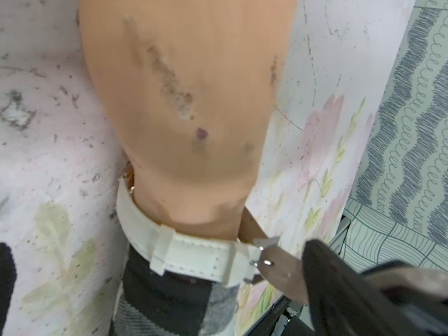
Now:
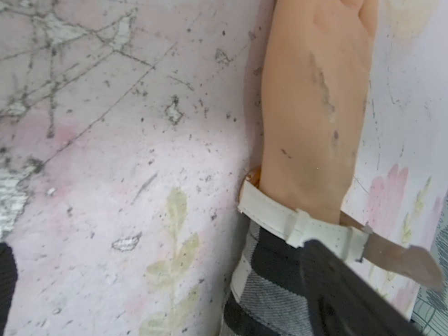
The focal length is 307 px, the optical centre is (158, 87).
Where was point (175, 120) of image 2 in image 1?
[22, 123]
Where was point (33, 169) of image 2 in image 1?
out of view
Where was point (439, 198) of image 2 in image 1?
[371, 113]
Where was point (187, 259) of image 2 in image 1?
[84, 268]
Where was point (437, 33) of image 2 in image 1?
out of view
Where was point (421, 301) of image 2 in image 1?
[351, 200]
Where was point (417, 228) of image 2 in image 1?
[350, 146]
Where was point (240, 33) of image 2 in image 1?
out of view
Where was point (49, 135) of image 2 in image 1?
out of view
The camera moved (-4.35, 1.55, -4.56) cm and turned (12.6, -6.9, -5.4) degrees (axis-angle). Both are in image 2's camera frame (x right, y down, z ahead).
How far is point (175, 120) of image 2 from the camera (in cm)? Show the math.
Same point in image 1: (22, 123)
Lens distortion: small
Corrected for the turn = (22, 123) rotated by (-12.6, 6.9, 5.4) degrees = (53, 179)
Parallax in x = 53 - 175 = -122 px
Pixels from centre = 53 - 158 = -105 px
Depth = (focal length * move right - pixels from centre * move ahead) / parallax = (307 * (-4.35) - (-105) * (-4.56)) / (-122) = (-1335.45 - 478.8) / (-122) = -1814.25 / (-122) = 14.9 cm
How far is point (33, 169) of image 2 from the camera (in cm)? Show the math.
Same point in image 1: out of view, so can't triangulate
Depth: about 11.5 cm
